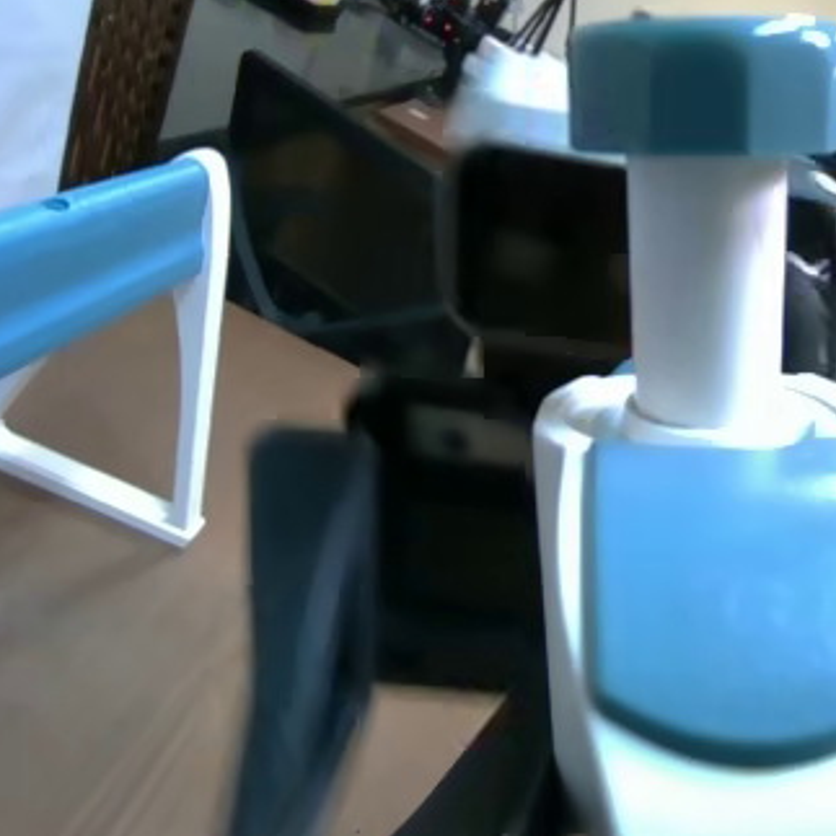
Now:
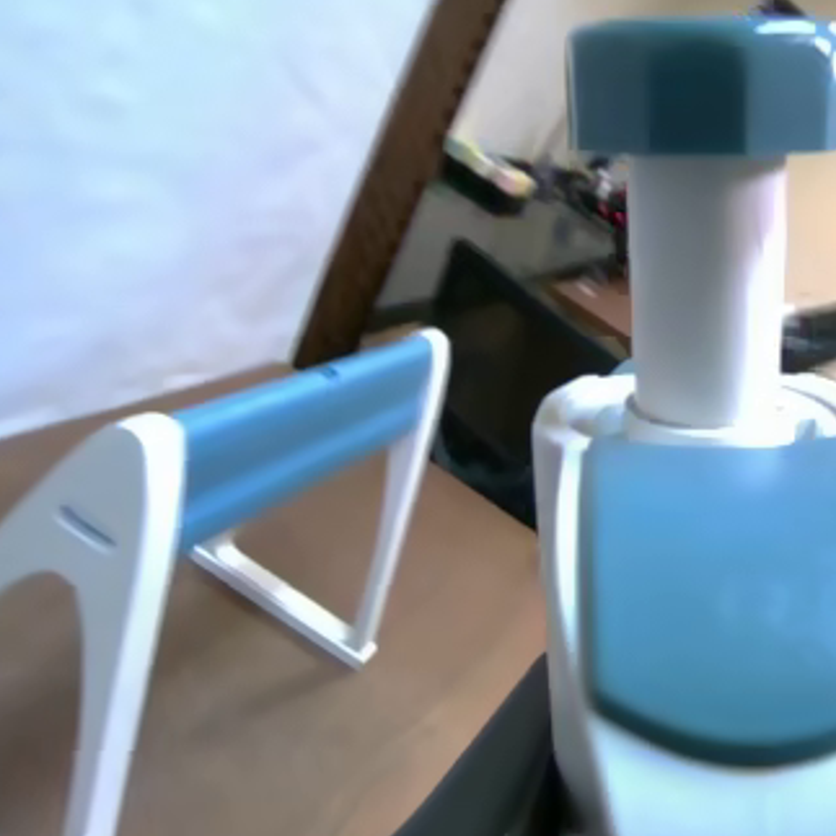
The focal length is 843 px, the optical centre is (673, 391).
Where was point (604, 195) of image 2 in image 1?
[426, 3]
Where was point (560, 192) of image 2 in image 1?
[378, 3]
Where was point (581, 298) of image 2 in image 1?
[410, 122]
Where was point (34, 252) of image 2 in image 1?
out of view
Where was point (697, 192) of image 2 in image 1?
moved
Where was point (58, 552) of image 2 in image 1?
out of view
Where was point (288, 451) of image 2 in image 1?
[11, 307]
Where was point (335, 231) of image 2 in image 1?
[82, 42]
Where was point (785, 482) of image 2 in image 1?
moved
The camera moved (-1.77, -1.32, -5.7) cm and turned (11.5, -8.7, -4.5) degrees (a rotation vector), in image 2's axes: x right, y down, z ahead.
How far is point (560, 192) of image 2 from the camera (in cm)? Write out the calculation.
In image 1: (378, 3)
Lens distortion: small
With the camera's turn undone = (378, 3) rotated by (-11.5, 8.7, 4.5) degrees = (552, 189)
Shift in x = 552 - 560 = -8 px, too small to triangulate
Depth by eye: about 280.3 cm
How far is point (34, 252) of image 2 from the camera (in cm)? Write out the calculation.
In image 1: out of view, so can't triangulate
Depth by eye: about 61.4 cm
